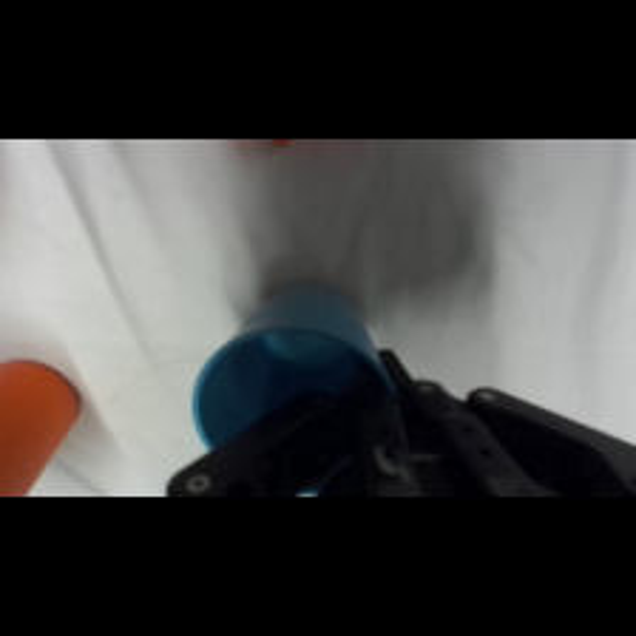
Prompt: Estimate the camera's range to the orange plastic cup at (x=32, y=424).
Response: 184 millimetres or so.

Prompt: How far away does the small bright blue plastic cup at (x=285, y=373) sit from the point where this was shot?
Response: The small bright blue plastic cup at (x=285, y=373) sits about 195 millimetres away.

Prompt: Less than 400 millimetres between the lens and point (x=546, y=330)? (yes/no)
Response: Yes.

Prompt: From the camera, how far is point (x=174, y=327)?
Response: I'd say 204 millimetres.

Prompt: Point (x=503, y=211) or point (x=438, y=370), which one's closer?
Response: Point (x=503, y=211) is nearer the lens.

Prompt: Is point (x=160, y=362) nearer to the camera than point (x=387, y=234), or the other way round?
Response: Point (x=387, y=234), I think.

Prompt: Compute the depth of point (x=112, y=381) in camera coordinates.
Response: The camera is 218 millimetres from point (x=112, y=381).

